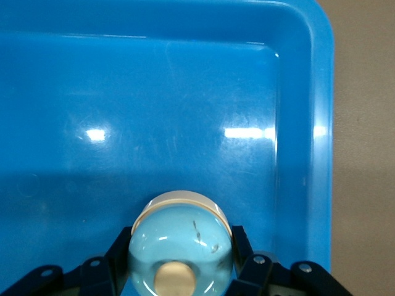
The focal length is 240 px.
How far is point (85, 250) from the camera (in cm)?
16.5
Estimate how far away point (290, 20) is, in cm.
14.7
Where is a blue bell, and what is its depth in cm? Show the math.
Pixel: (180, 246)
Endpoints: (129, 243), (233, 243)
Span in pixels = 233 - 129 = 104 px
True span ≈ 5.6 cm
Distance = focal length × true span / span in pixels = 240 × 5.6 / 104 = 12.9 cm
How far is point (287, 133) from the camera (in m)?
0.159
